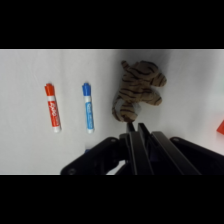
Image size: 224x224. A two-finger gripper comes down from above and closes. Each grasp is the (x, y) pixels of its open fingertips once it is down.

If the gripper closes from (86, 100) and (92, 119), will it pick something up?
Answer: No

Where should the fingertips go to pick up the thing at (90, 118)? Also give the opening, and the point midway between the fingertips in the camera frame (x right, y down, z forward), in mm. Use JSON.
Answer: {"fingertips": [[81, 108], [96, 108]], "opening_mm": 38, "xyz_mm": [-57, -13, 301]}

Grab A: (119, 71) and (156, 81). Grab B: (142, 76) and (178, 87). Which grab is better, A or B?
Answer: A

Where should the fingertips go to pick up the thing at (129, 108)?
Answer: [[115, 87], [153, 100]]

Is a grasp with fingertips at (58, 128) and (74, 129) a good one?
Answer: No

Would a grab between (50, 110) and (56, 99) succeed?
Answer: No

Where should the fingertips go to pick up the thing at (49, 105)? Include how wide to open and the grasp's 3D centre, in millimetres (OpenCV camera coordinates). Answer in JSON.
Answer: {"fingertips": [[46, 109], [61, 107]], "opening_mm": 39, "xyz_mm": [-148, -12, 306]}

